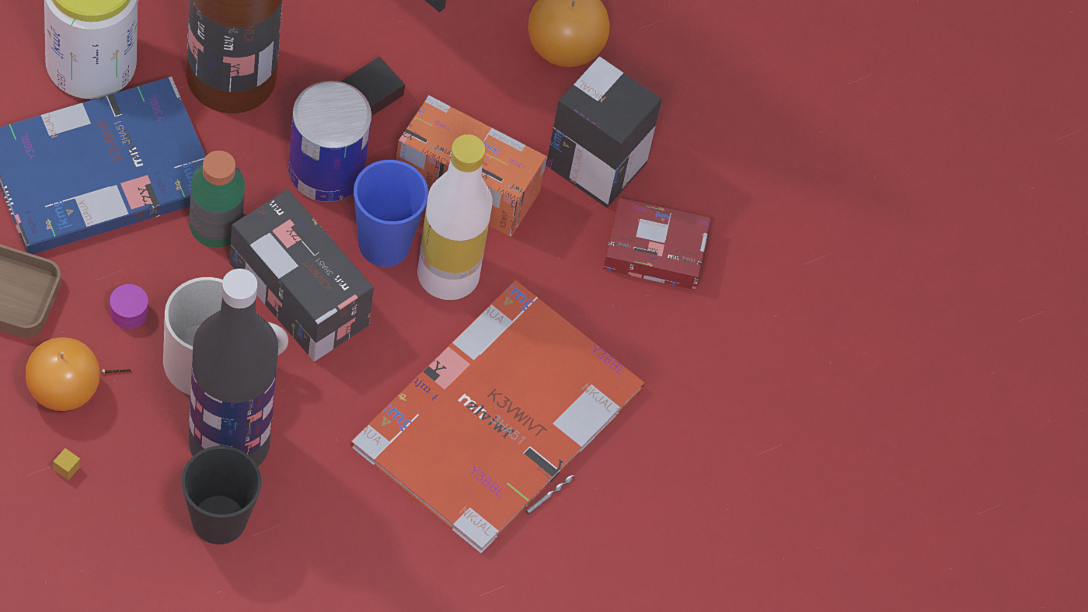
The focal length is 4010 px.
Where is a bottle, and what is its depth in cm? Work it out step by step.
Pixel: (456, 224)
Opposite edges: (426, 211), (488, 222)
Size in pixels = sqrt((488 - 426)^2 + (222 - 211)^2) = 63 px
True size ≈ 5.8 cm
Depth = focal length * true size / size in pixels = 4010 * 5.8 / 63 = 369.2 cm
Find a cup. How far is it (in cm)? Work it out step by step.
Pixel: (221, 492)
Opposite edges: (211, 446), (236, 538)
Size in pixels = sqrt((236 - 211)^2 + (538 - 446)^2) = 95 px
True size ≈ 8.7 cm
Depth = focal length * true size / size in pixels = 4010 * 8.7 / 95 = 367.2 cm
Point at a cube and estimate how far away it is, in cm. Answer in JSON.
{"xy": [66, 464], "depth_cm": 368.1}
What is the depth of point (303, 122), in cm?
377.3
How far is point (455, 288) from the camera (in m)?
3.80
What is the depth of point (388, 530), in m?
3.70
